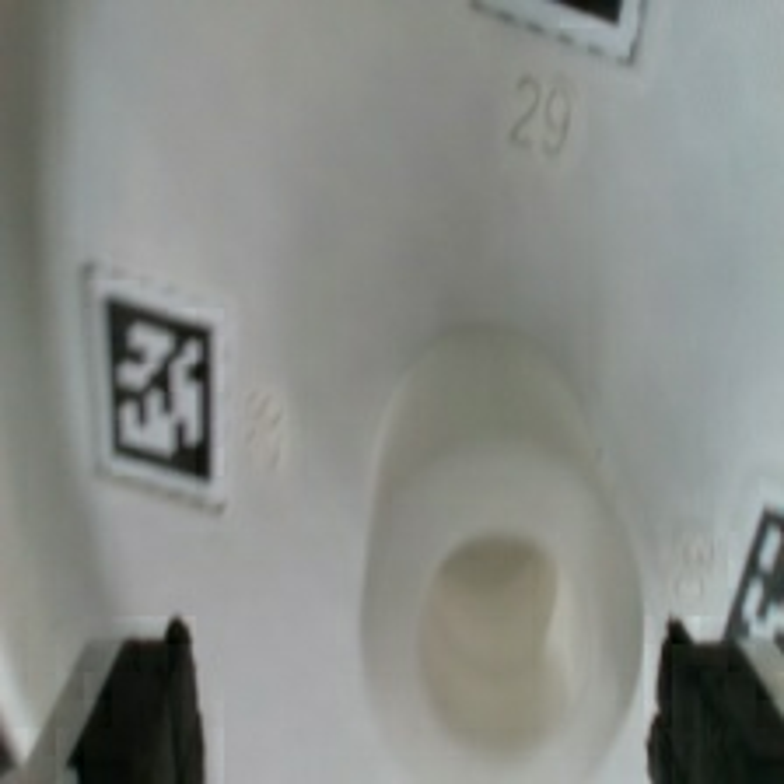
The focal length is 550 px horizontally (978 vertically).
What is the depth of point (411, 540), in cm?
8.2
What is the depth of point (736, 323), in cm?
9.7
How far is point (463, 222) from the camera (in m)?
0.095
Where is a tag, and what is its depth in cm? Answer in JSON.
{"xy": [162, 386], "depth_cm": 10.8}
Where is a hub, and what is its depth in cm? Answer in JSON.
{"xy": [491, 526], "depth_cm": 8.1}
